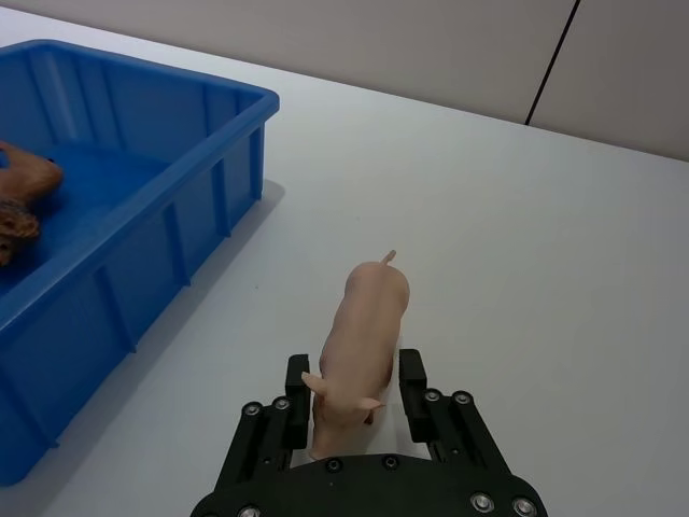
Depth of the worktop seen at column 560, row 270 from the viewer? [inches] Approx. 11.6 inches
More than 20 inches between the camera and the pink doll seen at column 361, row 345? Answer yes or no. No
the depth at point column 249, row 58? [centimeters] Approx. 53.8 centimeters
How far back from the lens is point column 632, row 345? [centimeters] Approx. 24.7 centimeters
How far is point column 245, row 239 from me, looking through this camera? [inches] Approx. 10.7 inches
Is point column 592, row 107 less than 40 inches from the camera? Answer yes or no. Yes
